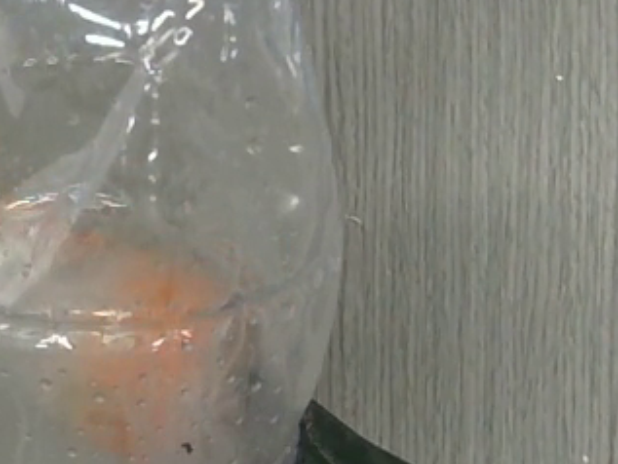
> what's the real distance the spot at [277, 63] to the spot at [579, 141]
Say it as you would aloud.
nine centimetres
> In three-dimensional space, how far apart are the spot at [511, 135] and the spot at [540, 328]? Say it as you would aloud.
six centimetres
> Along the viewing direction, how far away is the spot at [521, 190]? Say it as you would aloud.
twenty-eight centimetres
